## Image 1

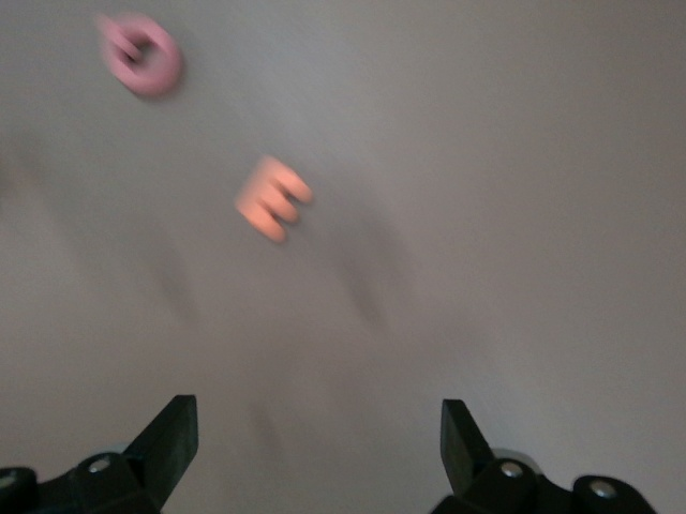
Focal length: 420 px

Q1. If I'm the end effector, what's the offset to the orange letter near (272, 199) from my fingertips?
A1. That's 2.7 centimetres to the left, 8.9 centimetres up and 5.2 centimetres forward.

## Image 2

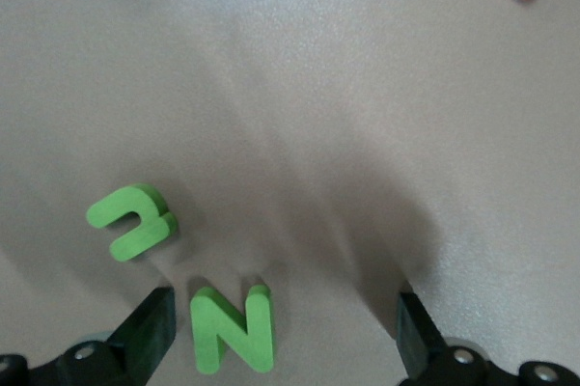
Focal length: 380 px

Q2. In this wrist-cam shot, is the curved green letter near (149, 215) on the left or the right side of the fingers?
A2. That's left.

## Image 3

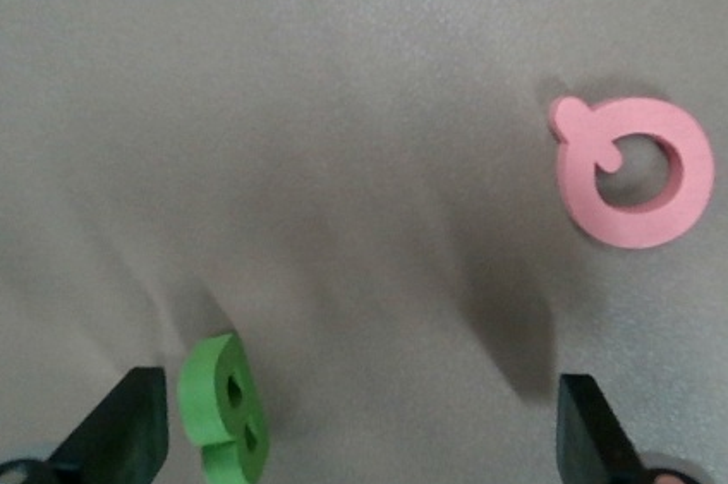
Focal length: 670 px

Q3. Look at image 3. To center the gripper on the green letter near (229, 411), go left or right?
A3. Left.

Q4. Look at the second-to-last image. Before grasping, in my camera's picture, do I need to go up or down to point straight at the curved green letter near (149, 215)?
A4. The gripper should go up.

